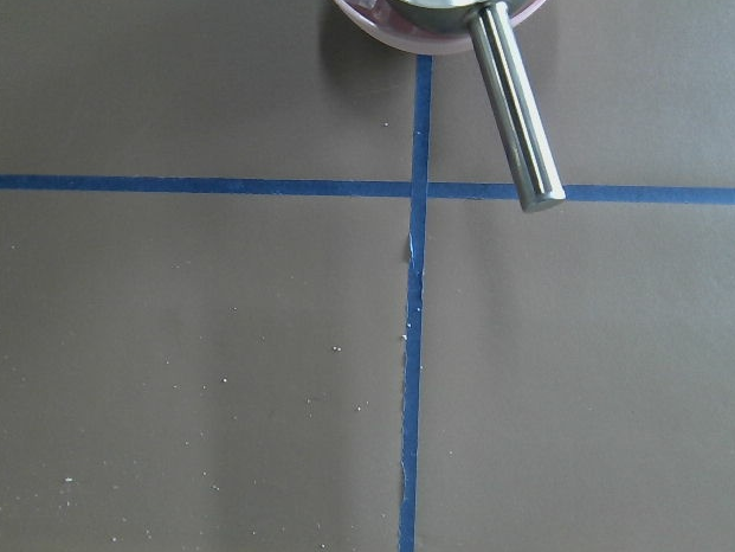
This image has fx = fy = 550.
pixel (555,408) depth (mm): 348
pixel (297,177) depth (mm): 356
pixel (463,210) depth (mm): 349
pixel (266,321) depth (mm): 361
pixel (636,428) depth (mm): 344
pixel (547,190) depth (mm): 231
